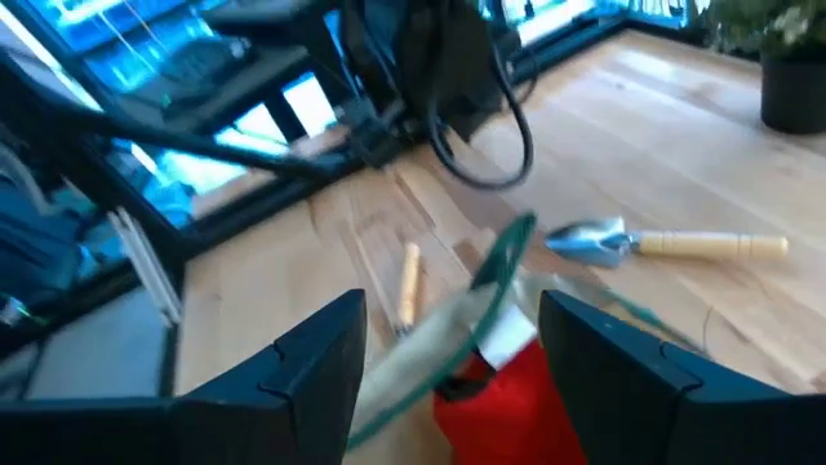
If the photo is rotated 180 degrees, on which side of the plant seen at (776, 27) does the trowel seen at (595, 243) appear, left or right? Right
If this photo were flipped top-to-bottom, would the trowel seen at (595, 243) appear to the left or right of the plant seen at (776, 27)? Left
